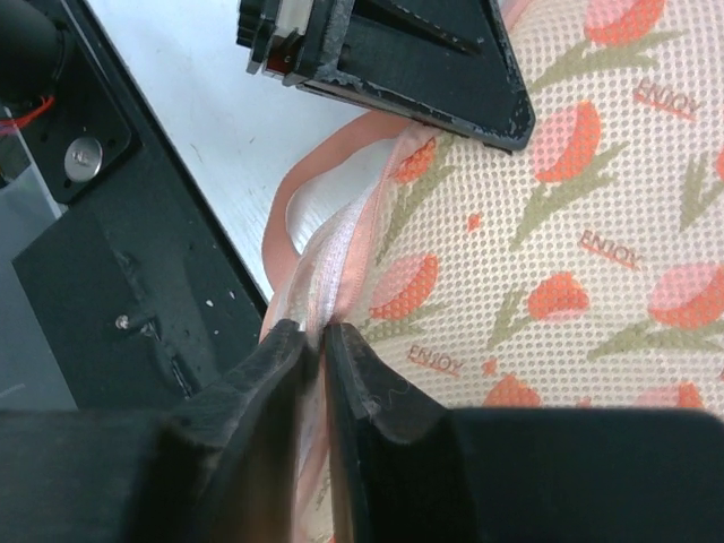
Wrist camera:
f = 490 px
What depth does the camera see the bag @ x=618, y=226 at? Use cm.
17.9cm
Tell me the distance from the viewpoint to the pale zip tape @ x=345, y=261. Use cm.
16.3cm
Which has the lower depth value, the spot at x=258, y=222 or the spot at x=664, y=75?
The spot at x=664, y=75
Find the distance between the spot at x=32, y=114 and the camera. Use cm.
29.9cm
